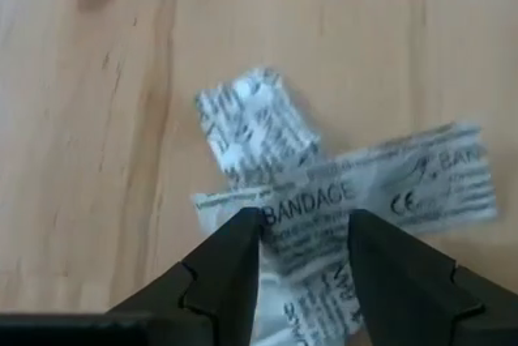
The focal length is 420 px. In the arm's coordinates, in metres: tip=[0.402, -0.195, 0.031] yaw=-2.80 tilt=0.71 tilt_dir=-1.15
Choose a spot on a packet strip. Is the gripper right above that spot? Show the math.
Packet strip: pixel (299, 300)
Going straight down, the gripper lands at: (302, 234)
Error right in the image ~ -0.001 m
Error up in the image ~ -0.017 m
Image right, in the arm's axes = (cos(yaw), sin(yaw)) = (cos(-2.80), sin(-2.80)) = (-0.942, -0.335)
Image up, in the arm's axes = (-sin(yaw), cos(yaw)) = (0.335, -0.942)
Move = error right * image right + error up * image up = -0.001 * (-0.942, -0.335) + (-0.017) * (0.335, -0.942) = (-0.005, 0.016) m
New position = tip + move = (0.402, -0.195) + (-0.005, 0.016) = (0.397, -0.179) m
Length of the move = sqrt((-0.005)**2 + 0.016**2) = 0.017 m
Lined up (within 0.02 m)? 0.017 < 0.02, so yes
